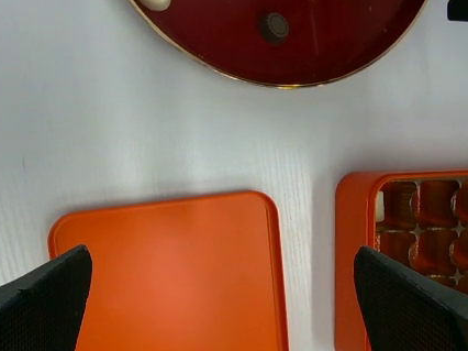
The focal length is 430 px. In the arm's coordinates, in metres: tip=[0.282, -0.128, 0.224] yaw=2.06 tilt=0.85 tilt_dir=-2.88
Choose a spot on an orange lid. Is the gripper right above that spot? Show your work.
Orange lid: pixel (182, 336)
Going straight down, the gripper lands at: (159, 211)
Error right in the image ≈ 0.019 m
Error up in the image ≈ -0.107 m
Image right, in the arm's axes = (cos(yaw), sin(yaw)) = (cos(2.06), sin(2.06)) = (-0.470, 0.883)
Image up, in the arm's axes = (-sin(yaw), cos(yaw)) = (-0.883, -0.470)
Move = error right · image right + error up · image up = 0.019 · (-0.470, 0.883) + (-0.107) · (-0.883, -0.470) = (0.086, 0.067) m
Goal = tip + move = (0.282, -0.128) + (0.086, 0.067) = (0.368, -0.061) m
Distance to move = √(0.086² + 0.067²) = 0.109 m
Lined up (within 0.02 m)? 0.109 ≥ 0.02, so no
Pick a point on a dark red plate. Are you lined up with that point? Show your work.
Dark red plate: pixel (346, 3)
Going straight down, the gripper lands at: (159, 211)
Error right in the image ≈ 0.161 m
Error up in the image ≈ 0.178 m
Image right, in the arm's axes = (cos(yaw), sin(yaw)) = (cos(2.06), sin(2.06)) = (-0.470, 0.883)
Image up, in the arm's axes = (-sin(yaw), cos(yaw)) = (-0.883, -0.470)
Move = error right · image right + error up · image up = 0.161 · (-0.470, 0.883) + 0.178 · (-0.883, -0.470) = (-0.233, 0.059) m
Goal = tip + move = (0.282, -0.128) + (-0.233, 0.059) = (0.049, -0.069) m
Distance to move = √((-0.233)² + 0.059²) = 0.240 m
Lined up (within 0.02 m)? 0.240 ≥ 0.02, so no
